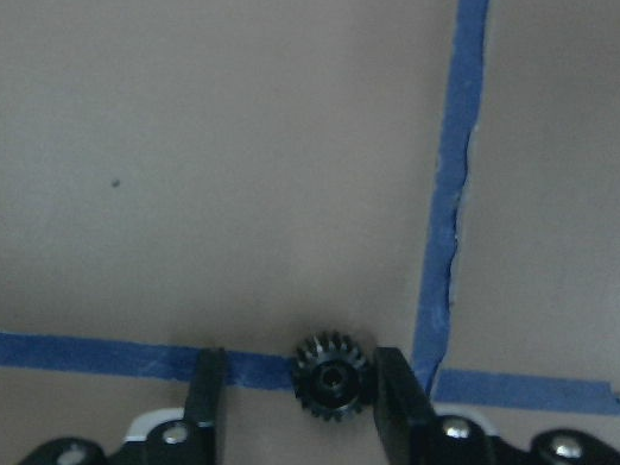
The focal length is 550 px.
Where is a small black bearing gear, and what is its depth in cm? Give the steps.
Position in the image: (333, 376)
Edges: (298, 397), (363, 356)
Size in the image = √((363 − 298)² + (397 − 356)²) = 77 px
Physical size ≈ 2.1 cm
Distance from the camera = focal length × physical size ÷ size in the image = 550 × 2.1 ÷ 77 = 15.0 cm
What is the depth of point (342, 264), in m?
0.154
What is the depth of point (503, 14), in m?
0.151
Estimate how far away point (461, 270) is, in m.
0.155
